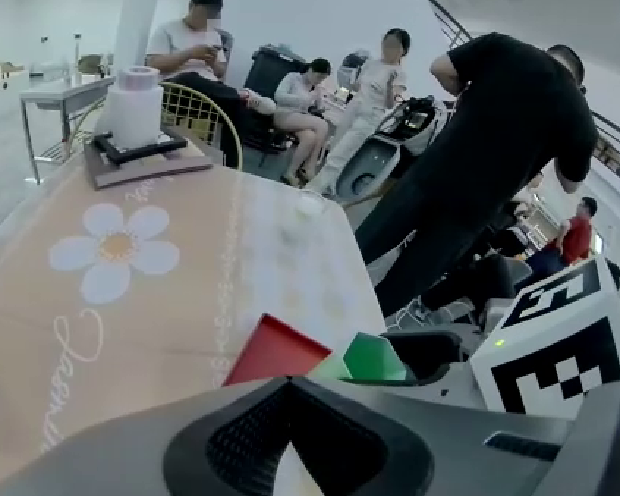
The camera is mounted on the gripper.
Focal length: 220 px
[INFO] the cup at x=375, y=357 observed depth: 184 mm.
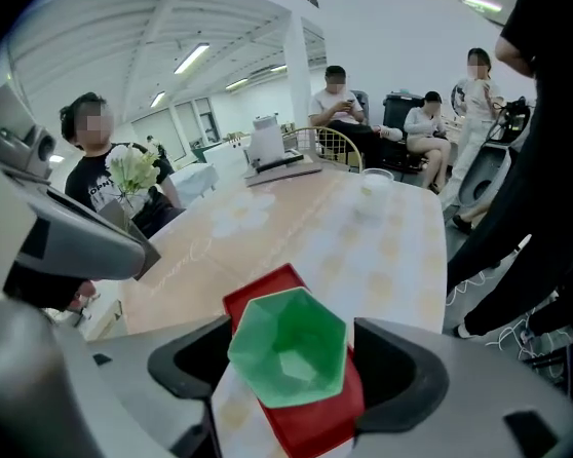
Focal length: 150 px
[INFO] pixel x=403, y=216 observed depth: 259 mm.
